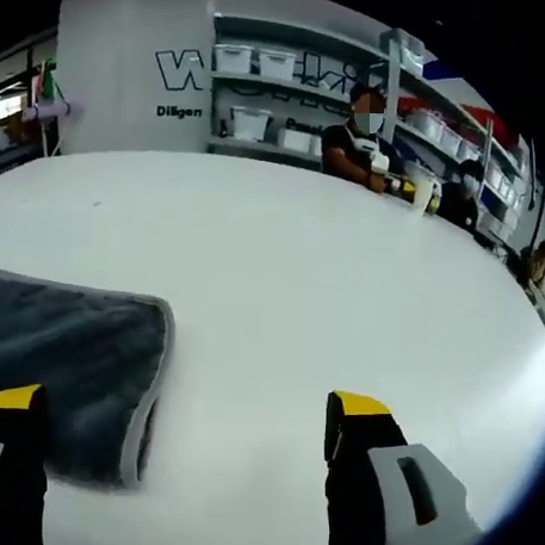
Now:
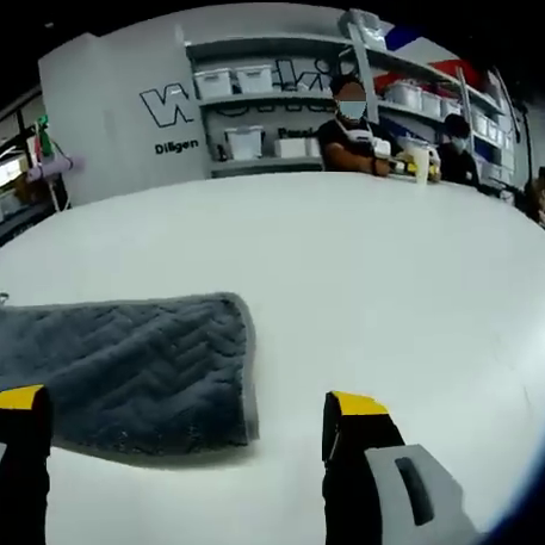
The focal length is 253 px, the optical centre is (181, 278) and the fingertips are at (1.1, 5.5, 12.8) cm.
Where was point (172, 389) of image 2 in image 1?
[69, 404]
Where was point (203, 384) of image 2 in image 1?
[99, 407]
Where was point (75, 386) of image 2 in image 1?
out of view
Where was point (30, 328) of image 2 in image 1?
out of view
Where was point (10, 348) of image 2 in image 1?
out of view
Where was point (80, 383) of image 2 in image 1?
out of view
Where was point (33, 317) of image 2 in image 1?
out of view
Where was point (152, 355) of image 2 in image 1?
[60, 358]
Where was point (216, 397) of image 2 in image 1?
[104, 428]
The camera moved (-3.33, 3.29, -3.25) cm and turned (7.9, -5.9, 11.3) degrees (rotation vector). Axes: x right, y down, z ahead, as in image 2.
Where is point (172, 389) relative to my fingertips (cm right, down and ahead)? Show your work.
Same point in image 1: (69, 404)
Lens distortion: too large to triangulate
Depth by eye ~ 15.4 cm
Right of the camera ~ -0.6 cm
Down from the camera ~ 7.2 cm
Offset = (right, down, depth) - fingertips = (-0.6, 7.2, 15.4) - (1.1, 5.5, 12.8) = (-1.7, 1.7, 2.6) cm
If I closed now, would that point be between the fingertips? no
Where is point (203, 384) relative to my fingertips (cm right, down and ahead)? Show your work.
Same point in image 1: (99, 407)
Lens distortion: too large to triangulate
Depth by eye ~ 14.5 cm
Right of the camera ~ 1.3 cm
Down from the camera ~ 6.5 cm
Offset = (right, down, depth) - fingertips = (1.3, 6.5, 14.5) - (1.1, 5.5, 12.8) = (0.2, 1.0, 1.7) cm
If I closed now, would that point be between the fingertips? no
